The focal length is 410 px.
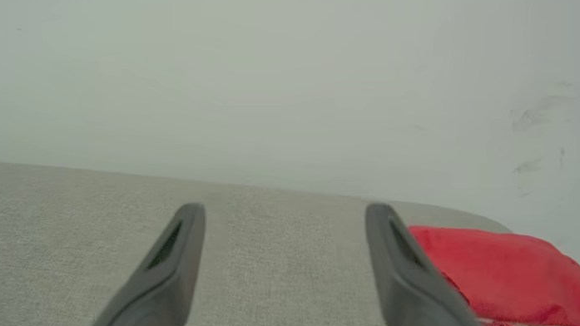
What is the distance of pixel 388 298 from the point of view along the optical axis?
0.283ft

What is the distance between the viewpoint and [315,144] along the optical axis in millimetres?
703

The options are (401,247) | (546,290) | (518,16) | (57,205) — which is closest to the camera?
(401,247)

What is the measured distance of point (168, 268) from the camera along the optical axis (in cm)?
8.3

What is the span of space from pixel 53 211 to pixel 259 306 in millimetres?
248

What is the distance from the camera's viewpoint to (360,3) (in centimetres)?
63.4

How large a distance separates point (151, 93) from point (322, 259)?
43.1cm

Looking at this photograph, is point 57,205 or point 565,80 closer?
point 57,205

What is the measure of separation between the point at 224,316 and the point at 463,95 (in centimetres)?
55.3

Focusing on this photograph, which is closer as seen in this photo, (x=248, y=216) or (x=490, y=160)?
(x=248, y=216)

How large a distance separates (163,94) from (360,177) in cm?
36.2

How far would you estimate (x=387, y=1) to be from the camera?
63.3 cm

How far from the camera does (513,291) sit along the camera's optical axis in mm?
335

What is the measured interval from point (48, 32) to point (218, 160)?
329 mm

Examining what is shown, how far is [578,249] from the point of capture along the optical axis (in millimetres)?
781

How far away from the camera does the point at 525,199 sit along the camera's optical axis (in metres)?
0.745

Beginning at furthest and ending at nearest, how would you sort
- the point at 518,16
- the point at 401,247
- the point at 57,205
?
the point at 518,16
the point at 57,205
the point at 401,247

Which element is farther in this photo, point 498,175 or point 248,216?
point 498,175

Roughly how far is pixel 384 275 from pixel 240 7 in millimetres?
607

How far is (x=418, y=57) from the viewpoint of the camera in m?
0.661

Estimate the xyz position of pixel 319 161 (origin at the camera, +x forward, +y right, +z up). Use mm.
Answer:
(714, 51, 2)

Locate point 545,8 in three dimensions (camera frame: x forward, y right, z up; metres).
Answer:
(0.640, 0.388, 0.234)

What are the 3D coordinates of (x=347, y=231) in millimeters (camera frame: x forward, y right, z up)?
(455, 64, -77)
